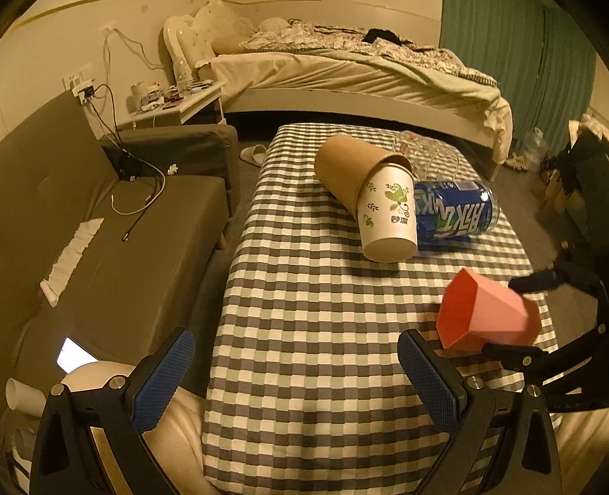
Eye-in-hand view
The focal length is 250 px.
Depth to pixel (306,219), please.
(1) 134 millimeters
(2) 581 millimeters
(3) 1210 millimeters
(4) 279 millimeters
4
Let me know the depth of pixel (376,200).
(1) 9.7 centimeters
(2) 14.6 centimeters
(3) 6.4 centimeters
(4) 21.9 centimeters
4
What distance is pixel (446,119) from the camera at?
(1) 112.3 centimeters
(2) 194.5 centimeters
1
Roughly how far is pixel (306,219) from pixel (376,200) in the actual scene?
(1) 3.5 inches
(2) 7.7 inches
1
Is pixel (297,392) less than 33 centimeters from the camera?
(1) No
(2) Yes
2
